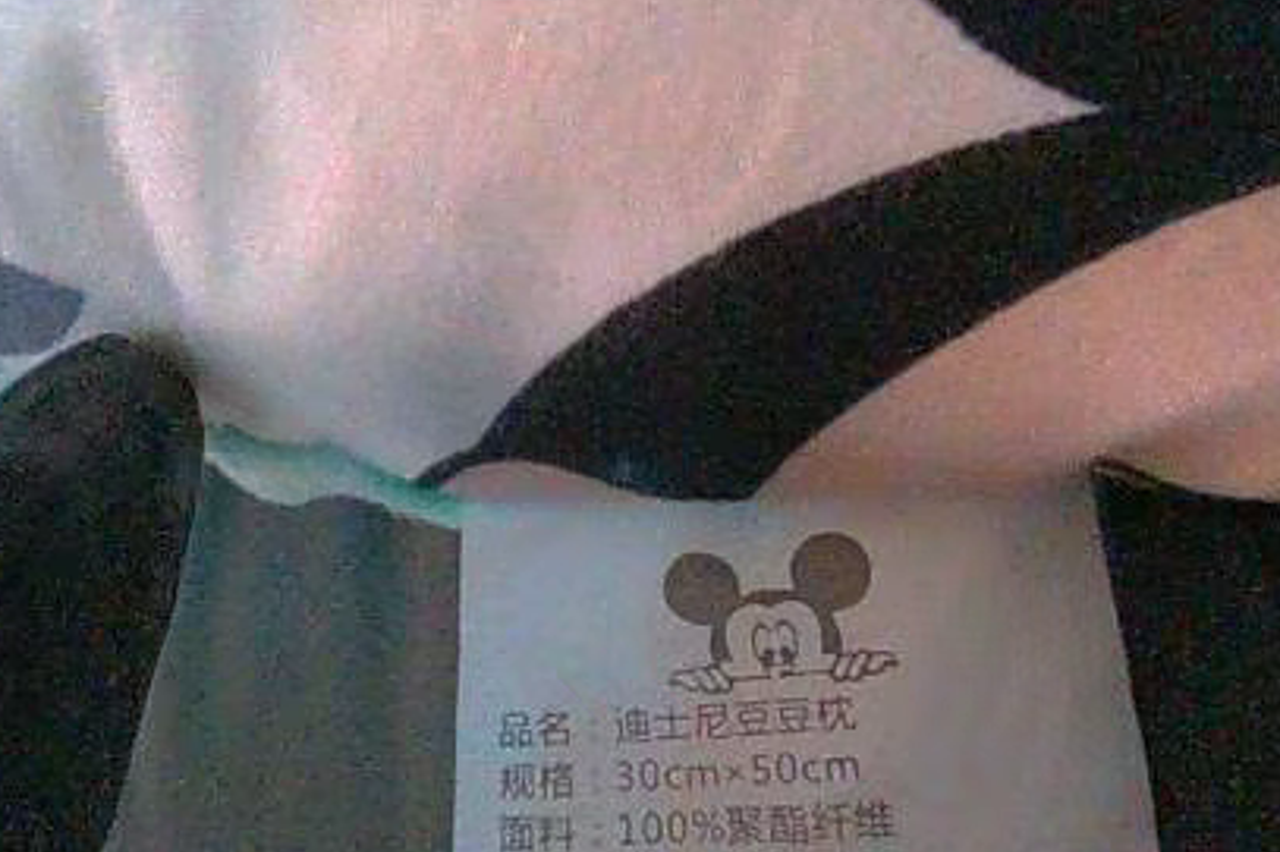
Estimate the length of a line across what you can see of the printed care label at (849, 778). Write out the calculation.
Physical span: about 5.2 cm
Edges: (454, 778), (1146, 778)
Span in the image = 1146 - 454 = 692 px
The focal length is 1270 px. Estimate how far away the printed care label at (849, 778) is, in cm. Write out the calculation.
Depth = focal length * physical span / span in the image = 1270 * 5.2 / 692 = 9.5 cm
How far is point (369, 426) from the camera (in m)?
0.10
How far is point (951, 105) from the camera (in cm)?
6.8
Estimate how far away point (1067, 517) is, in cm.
9.7
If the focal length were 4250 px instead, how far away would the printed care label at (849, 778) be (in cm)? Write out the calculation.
Depth = focal length * physical span / span in the image = 4250 * 5.2 / 692 = 31.9 cm
